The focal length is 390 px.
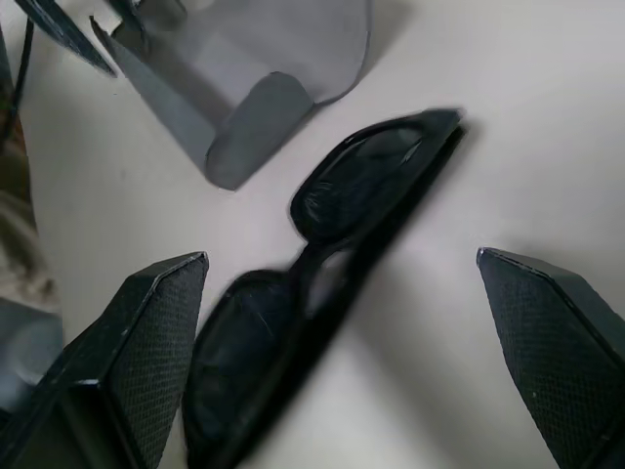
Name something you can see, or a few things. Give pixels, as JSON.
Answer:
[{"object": "glasses", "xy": [361, 187]}]

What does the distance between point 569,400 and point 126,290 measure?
0.265 feet

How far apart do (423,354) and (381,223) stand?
0.043 meters

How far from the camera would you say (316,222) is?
139 mm

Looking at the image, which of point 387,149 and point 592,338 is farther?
point 387,149

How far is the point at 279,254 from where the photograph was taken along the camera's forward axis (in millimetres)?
147

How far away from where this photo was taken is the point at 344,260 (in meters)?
0.130

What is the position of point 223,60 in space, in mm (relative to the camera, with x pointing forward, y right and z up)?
(221, -49, 100)

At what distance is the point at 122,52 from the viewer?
0.695 ft

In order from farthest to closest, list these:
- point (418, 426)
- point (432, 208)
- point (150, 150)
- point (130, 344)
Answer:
1. point (150, 150)
2. point (432, 208)
3. point (418, 426)
4. point (130, 344)

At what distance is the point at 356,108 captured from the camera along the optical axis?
164 millimetres

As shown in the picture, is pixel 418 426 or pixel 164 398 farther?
pixel 418 426

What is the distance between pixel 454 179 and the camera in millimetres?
130

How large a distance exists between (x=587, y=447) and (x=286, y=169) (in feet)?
0.439

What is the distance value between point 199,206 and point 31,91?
24.3 cm

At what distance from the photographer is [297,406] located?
0.391ft

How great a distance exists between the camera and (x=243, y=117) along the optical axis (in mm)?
161

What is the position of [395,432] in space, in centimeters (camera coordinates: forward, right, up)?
(10.5, 2.4, -5.5)
